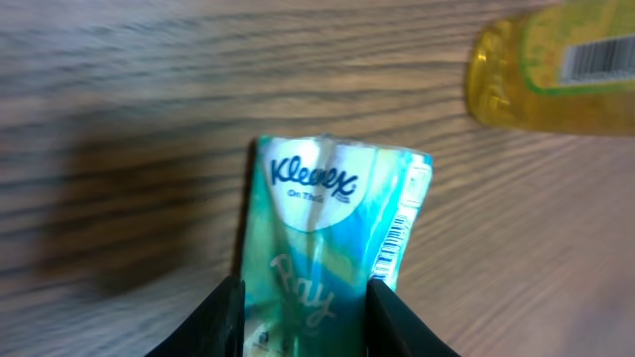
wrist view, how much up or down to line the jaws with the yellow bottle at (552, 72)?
Offset is 5.5 centimetres up.

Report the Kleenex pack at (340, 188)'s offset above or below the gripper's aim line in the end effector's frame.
Around 3.4 centimetres up, I think.

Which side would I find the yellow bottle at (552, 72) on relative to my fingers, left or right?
For the yellow bottle at (552, 72), it's right.

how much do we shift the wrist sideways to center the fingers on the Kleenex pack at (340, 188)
I'd say 0.7 centimetres to the right.

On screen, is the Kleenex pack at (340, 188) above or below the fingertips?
In the picture, the Kleenex pack at (340, 188) is above the fingertips.

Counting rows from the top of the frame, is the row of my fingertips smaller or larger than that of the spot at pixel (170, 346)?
The row number is smaller for the fingertips.

